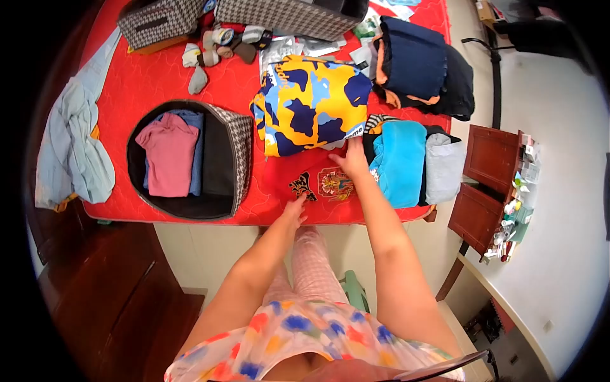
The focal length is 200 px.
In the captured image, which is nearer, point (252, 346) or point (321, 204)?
point (252, 346)

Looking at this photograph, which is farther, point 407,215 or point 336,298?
point 407,215

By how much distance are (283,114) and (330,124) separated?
4.90 inches

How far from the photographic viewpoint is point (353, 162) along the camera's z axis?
0.53 metres

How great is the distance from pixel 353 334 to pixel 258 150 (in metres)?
0.59

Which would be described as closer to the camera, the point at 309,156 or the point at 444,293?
the point at 309,156

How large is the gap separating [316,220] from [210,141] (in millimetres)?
496

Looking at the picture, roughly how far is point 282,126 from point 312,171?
19.5 cm

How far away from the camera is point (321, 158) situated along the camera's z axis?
0.59m

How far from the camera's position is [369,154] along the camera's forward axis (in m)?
0.59

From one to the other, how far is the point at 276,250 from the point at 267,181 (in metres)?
0.26

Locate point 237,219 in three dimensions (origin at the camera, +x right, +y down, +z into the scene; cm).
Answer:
(-34.4, 8.7, 72.8)

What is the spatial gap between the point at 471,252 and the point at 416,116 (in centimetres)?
149.4

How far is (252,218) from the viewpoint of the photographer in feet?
2.39

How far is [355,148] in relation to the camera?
0.55 m

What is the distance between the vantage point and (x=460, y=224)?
1194 millimetres

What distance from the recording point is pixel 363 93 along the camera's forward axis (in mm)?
465

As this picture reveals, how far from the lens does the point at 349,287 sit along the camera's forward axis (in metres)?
1.30

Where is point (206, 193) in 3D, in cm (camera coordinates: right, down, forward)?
(-44.2, -1.4, 64.6)

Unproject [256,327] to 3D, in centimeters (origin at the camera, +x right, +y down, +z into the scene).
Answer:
(-9.8, 19.1, 22.8)

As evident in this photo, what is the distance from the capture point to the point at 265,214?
2.410ft

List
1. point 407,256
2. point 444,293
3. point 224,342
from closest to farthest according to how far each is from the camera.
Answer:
point 224,342
point 407,256
point 444,293

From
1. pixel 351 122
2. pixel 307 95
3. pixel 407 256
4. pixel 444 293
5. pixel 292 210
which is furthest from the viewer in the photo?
pixel 444 293
